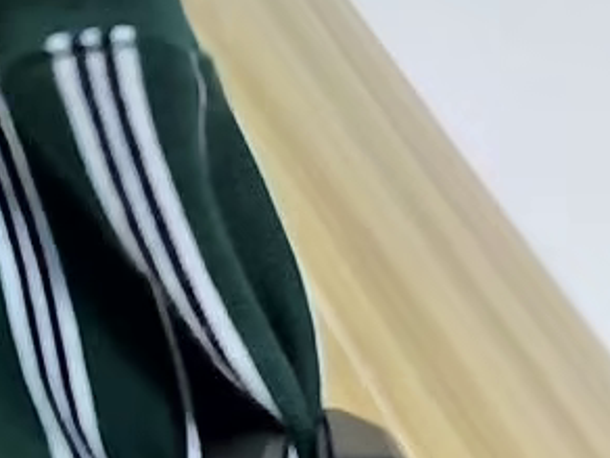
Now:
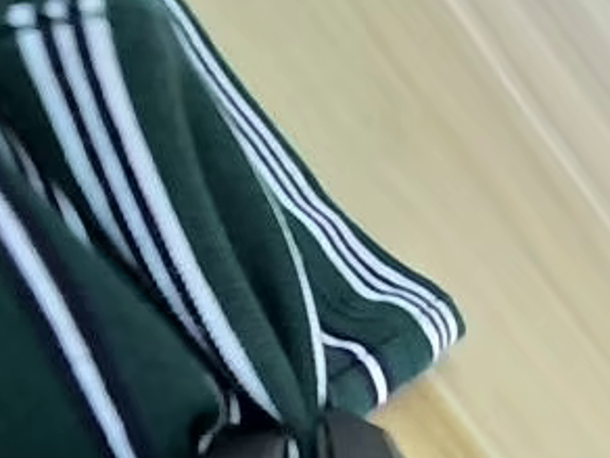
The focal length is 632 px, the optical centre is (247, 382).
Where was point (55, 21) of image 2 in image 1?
moved
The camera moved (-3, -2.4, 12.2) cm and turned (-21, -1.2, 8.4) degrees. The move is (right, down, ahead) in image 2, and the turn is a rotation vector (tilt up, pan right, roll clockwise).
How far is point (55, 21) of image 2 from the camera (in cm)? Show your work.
Same point in image 1: it moved, so can't triangulate
Depth ≈ 9.7 cm
